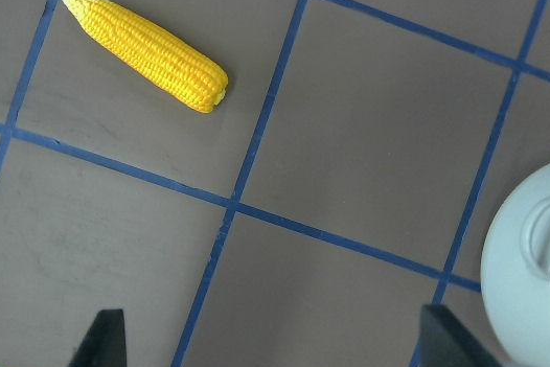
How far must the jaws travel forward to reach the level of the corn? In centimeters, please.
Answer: Roughly 30.0 centimeters.
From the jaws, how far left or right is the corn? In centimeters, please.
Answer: About 8.5 centimeters left, I think.
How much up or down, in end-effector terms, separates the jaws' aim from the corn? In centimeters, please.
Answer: Jog 11.5 centimeters up.
